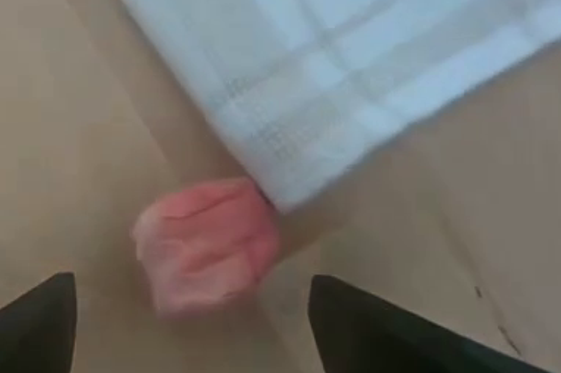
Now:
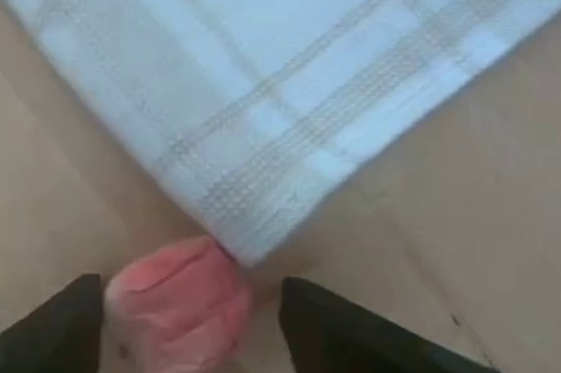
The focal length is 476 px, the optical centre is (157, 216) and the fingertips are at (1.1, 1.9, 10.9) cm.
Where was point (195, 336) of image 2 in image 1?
[219, 268]
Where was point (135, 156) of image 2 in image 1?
[189, 90]
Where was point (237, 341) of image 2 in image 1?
[259, 279]
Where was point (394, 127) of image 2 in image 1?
[449, 89]
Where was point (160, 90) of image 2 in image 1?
[223, 29]
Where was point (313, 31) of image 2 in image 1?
out of view
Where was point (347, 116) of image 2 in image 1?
[403, 75]
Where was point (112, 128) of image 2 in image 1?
[170, 61]
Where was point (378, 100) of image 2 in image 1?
[437, 62]
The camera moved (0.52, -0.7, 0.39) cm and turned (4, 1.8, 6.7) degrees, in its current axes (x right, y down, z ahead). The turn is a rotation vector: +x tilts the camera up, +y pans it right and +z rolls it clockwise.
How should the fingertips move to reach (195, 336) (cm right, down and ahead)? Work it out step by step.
Same point in image 1: (219, 268)
Lens distortion: small
Corrected for the turn = (219, 268) rotated by (-4, -1.8, -6.7) degrees = (212, 295)
Parallax in y = 295 - 336 = -41 px
Pixels from centre = 295 - 216 = 79 px
Depth = (focal length × move down - pixels from centre × move ahead) / parallax = (476 × (-0.7) - 79 × 0.39) / (-41) = (-333.2 - 30.81) / (-41) = -364.01 / (-41) = 8.9 cm
Right of the camera = (x - centre x) × depth / focal length = (195 - 157) × 8.9 / 476 = 0.7 cm
Down from the camera = (y - centre y) × depth / focal length = (336 - 216) × 8.9 / 476 = 2.2 cm
From the fingertips = (right, down, depth) - fingertips = (0.7, 2.2, 8.9) - (1.1, 1.9, 10.9) = (-0.4, 0.3, -2.0) cm
Would the fingertips close on that exact spot? yes
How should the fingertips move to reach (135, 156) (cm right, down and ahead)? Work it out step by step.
Same point in image 1: (189, 90)
Lens distortion: small
Corrected for the turn = (189, 90) rotated by (-4, -1.8, -6.7) degrees = (161, 123)
Parallax in y = 123 - 156 = -33 px
Pixels from centre = 123 - 216 = -93 px
Depth = (focal length × move down - pixels from centre × move ahead) / parallax = (476 × (-0.7) - (-93) × 0.39) / (-33) = (-333.2 - (-36.27)) / (-33) = -296.93 / (-33) = 9.0 cm
Right of the camera = (x - centre x) × depth / focal length = (135 - 157) × 9.0 / 476 = -0.4 cm
Down from the camera = (y - centre y) × depth / focal length = (156 - 216) × 9.0 / 476 = -1.1 cm
From the fingertips = (right, down, depth) - fingertips = (-0.4, -1.1, 9.0) - (1.1, 1.9, 10.9) = (-1.5, -3.0, -1.9) cm
Would the fingertips close on that exact spot? no
